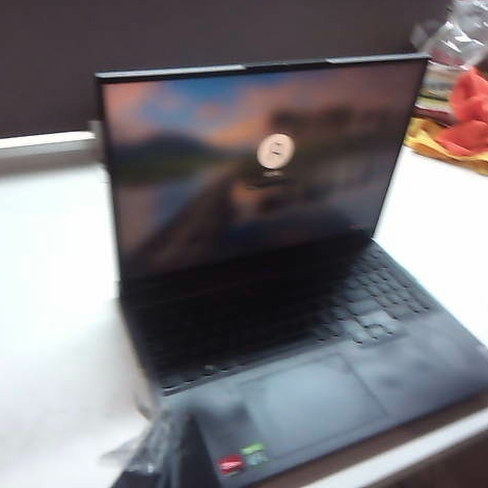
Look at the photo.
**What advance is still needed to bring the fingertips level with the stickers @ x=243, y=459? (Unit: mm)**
192 millimetres

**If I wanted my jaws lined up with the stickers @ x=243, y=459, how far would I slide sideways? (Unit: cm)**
right by 2.5 centimetres

